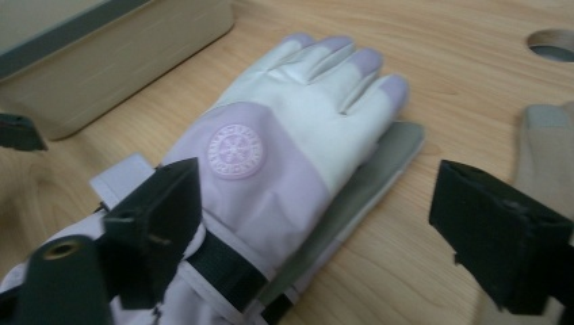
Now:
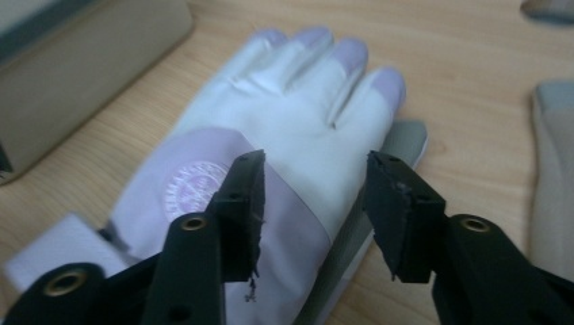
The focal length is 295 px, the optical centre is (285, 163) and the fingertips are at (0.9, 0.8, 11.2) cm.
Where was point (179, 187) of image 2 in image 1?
[220, 142]
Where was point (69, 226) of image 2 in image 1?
[135, 161]
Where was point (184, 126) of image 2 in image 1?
[226, 101]
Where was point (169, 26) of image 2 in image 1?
[212, 23]
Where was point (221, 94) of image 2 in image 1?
[257, 78]
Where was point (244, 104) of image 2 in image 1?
[275, 88]
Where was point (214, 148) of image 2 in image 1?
[249, 117]
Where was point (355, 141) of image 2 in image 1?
[359, 127]
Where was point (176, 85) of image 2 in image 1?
[212, 74]
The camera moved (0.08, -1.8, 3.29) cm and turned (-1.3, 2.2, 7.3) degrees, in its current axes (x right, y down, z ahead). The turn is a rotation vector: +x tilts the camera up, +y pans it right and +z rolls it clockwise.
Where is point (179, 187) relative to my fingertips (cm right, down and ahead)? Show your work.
In image 1: (220, 142)
Lens distortion: small
With the camera's turn undone = (220, 142) rotated by (1.3, -2.2, -7.3) degrees = (205, 144)
Shift in y = 144 − 187 = -43 px
Pixels from centre = 144 − 163 = -19 px
Depth = (focal length × move down − pixels from centre × move ahead) ÷ shift = (295 × (-1.8) − (-19) × 3.29) ÷ (-43) = (-531 − (-62.51)) ÷ (-43) = -468.49 ÷ (-43) = 10.9 cm
Right of the camera = (x − centre x) × depth ÷ focal length = (179 − 285) × 10.9 ÷ 295 = -3.9 cm
Down from the camera = (y − centre y) × depth ÷ focal length = (187 − 163) × 10.9 ÷ 295 = 0.9 cm
From the fingertips = (right, down, depth) − fingertips = (-3.9, 0.9, 10.9) − (0.9, 0.8, 11.2) = (-4.8, 0.1, -0.3) cm
Between the fingers? maybe
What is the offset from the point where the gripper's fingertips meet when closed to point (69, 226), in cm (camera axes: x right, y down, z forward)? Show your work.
In image 1: (135, 161)
Lens distortion: small
With the camera's turn undone = (135, 161) rotated by (1.3, -2.2, -7.3) degrees = (121, 174)
Shift in x = 121 − 69 = 52 px
Pixels from centre = 121 − 285 = -164 px
Depth = (focal length × move right − pixels from centre × move ahead) ÷ shift = (295 × 0.08 − (-164) × 3.29) ÷ 52 = (23.6 − (-539.56)) ÷ 52 = 563.16 ÷ 52 = 10.8 cm
Right of the camera = (x − centre x) × depth ÷ focal length = (69 − 285) × 10.8 ÷ 295 = -7.9 cm
Down from the camera = (y − centre y) × depth ÷ focal length = (226 − 163) × 10.8 ÷ 295 = 2.3 cm
From the fingertips = (right, down, depth) − fingertips = (-7.9, 2.3, 10.8) − (0.9, 0.8, 11.2) = (-8.8, 1.5, -0.4) cm
Between the fingers? no
